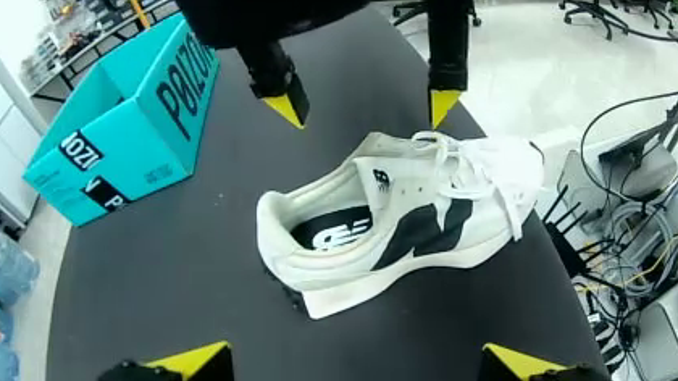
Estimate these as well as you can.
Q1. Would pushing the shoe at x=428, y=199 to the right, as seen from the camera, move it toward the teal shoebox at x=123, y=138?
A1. no

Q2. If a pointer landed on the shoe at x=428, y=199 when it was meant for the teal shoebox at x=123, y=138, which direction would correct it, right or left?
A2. left

